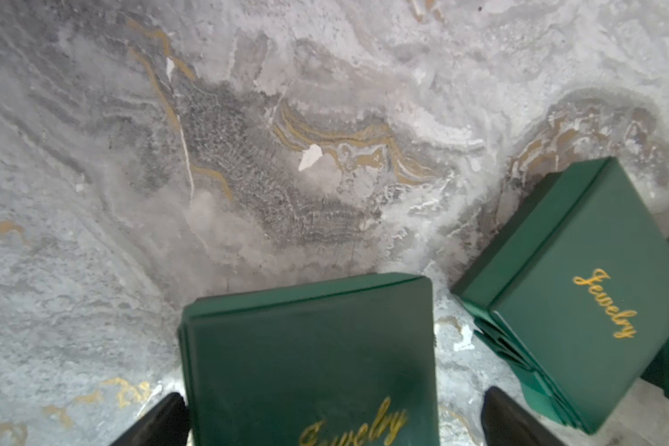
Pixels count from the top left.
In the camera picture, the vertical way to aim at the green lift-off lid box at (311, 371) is up.
